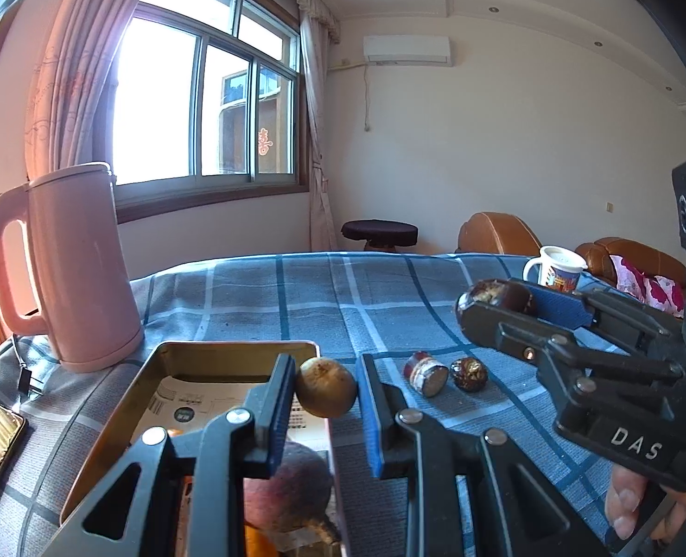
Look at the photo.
Tell me how far it is between the gold tin tray @ (115, 419) and the reddish-purple fruit @ (296, 484). -> 140 millimeters
What's the as-the-crow-flies distance from the dark wrinkled fruit @ (471, 375) to the spot at pixel (267, 89)? -> 2246 millimeters
Along the viewing direction, how far away is the gold tin tray @ (115, 419)? -> 127 millimeters
The short red-wrapped cylinder @ (426, 375) is further than the round brown fruit @ (326, 389) by how much? -> 121 millimeters
What depth would a depth sensor at the camera report for the reddish-purple fruit @ (296, 484)? -> 91 millimeters
